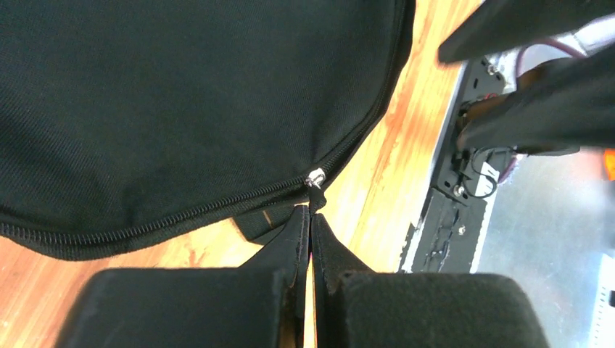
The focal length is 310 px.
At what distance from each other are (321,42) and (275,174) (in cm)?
9.7

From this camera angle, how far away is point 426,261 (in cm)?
36.8

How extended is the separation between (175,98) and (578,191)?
65.2cm

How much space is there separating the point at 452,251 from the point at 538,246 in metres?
0.196

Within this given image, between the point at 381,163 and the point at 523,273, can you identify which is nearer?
the point at 381,163

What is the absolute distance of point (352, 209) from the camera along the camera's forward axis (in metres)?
0.323

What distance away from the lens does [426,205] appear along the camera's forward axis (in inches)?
14.64

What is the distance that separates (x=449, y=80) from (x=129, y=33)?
0.364 meters

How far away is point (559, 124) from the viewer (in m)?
0.112

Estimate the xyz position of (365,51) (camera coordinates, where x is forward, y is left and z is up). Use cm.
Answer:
(20.9, -3.5, 8.5)

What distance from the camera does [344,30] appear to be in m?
0.215

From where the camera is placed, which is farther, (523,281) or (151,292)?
(523,281)

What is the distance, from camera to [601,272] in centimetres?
56.3

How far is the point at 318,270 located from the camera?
0.078m

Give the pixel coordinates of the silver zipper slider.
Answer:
(315, 177)

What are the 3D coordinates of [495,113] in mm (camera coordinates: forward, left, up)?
(114, -67, 23)

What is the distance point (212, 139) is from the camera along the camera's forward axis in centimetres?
17.8

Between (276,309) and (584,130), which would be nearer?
(276,309)
